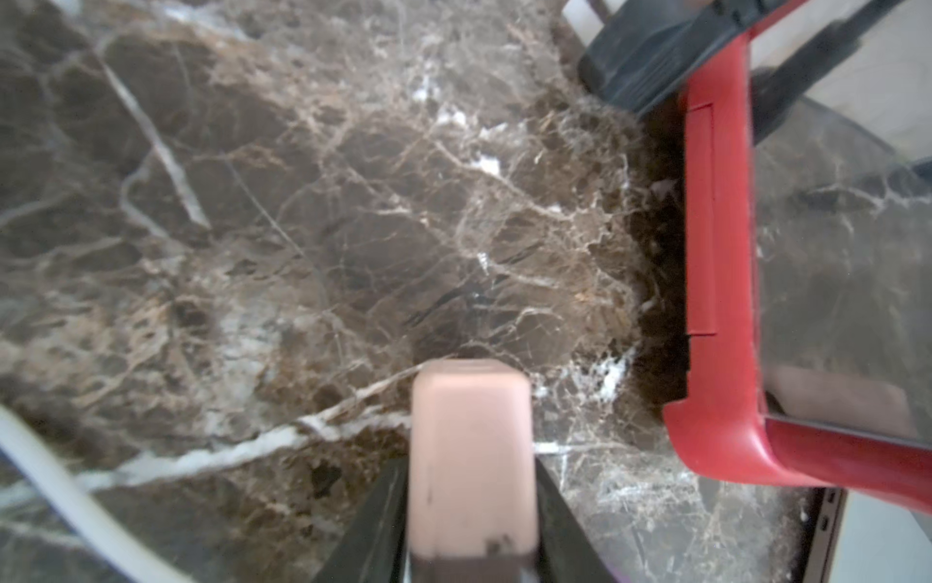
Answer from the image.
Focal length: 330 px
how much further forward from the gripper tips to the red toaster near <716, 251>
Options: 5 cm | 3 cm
5 cm
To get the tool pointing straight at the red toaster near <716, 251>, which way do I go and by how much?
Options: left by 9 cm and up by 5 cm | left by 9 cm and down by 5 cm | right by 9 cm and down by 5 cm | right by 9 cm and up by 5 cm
right by 9 cm and up by 5 cm
